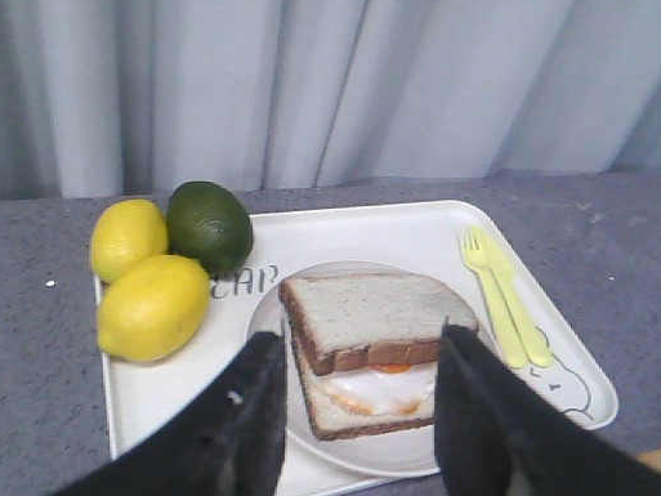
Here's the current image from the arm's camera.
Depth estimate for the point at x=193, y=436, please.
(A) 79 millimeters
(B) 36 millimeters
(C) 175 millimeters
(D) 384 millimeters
(A)
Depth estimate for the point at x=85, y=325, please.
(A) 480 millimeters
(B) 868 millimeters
(A)
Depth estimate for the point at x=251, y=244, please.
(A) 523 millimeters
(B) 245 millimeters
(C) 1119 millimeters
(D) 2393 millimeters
(A)
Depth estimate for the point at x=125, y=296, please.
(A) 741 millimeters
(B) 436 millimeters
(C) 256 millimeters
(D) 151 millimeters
(B)
